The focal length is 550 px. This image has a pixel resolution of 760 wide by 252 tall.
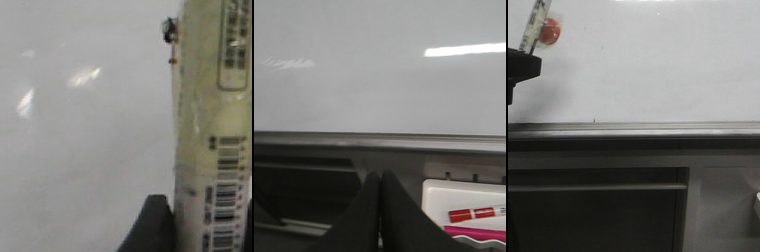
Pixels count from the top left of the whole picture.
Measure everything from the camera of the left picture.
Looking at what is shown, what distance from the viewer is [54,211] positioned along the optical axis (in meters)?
0.173

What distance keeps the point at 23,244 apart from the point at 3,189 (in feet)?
0.056

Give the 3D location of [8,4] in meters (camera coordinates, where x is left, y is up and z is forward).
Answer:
(0.035, 0.037, 0.172)

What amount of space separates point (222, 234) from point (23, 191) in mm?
82

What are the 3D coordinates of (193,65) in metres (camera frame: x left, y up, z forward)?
(-0.012, 0.011, 0.101)

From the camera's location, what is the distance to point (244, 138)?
10.2 cm

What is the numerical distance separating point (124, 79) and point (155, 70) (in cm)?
1.2

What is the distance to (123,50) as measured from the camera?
0.183m

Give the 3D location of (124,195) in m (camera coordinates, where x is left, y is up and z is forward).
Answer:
(0.000, -0.022, 0.180)

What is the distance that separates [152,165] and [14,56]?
5.5 centimetres

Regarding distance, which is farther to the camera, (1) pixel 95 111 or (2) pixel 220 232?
(1) pixel 95 111

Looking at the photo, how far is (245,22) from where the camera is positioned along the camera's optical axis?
0.097 meters

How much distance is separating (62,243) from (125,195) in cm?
2.4

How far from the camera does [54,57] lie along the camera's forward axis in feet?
0.576

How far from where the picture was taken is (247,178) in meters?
0.104

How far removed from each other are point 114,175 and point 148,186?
0.041 feet

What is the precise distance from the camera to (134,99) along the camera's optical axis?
18.3cm

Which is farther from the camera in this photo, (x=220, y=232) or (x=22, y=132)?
(x=22, y=132)

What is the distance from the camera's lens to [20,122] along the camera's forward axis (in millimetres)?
171

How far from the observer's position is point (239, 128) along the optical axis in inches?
3.97
